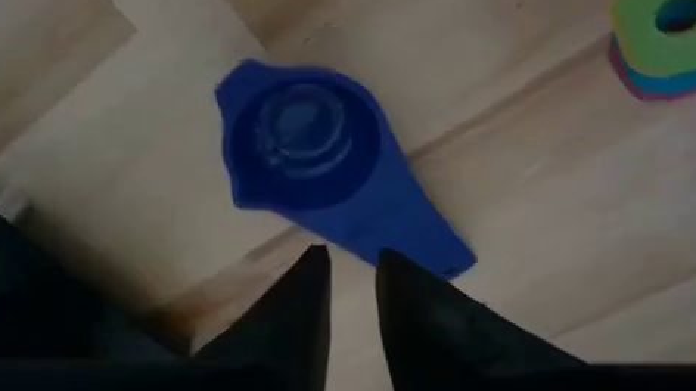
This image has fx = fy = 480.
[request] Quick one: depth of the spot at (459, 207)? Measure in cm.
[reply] 20.1 centimetres
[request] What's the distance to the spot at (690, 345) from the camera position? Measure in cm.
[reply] 26.5 centimetres
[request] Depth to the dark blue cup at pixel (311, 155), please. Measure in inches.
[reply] 6.6 inches
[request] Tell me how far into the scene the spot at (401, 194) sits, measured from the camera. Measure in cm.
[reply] 17.0 centimetres
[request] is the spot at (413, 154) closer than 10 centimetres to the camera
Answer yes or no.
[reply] No
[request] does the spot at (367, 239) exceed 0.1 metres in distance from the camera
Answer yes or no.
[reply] Yes
